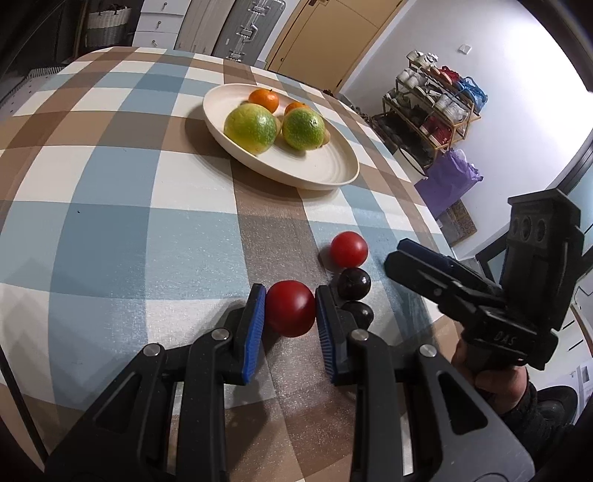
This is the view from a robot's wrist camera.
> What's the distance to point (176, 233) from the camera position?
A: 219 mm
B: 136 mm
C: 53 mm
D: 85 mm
B
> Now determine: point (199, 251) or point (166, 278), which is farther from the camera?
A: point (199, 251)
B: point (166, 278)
A
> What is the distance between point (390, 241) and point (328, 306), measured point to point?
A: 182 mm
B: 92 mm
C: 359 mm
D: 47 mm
A
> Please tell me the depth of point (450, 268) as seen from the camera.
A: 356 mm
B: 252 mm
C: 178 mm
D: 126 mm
C
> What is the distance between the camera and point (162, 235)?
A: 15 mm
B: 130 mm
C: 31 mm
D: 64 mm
B
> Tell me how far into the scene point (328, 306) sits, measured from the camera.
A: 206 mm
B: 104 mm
B
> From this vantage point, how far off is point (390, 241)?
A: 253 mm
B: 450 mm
A
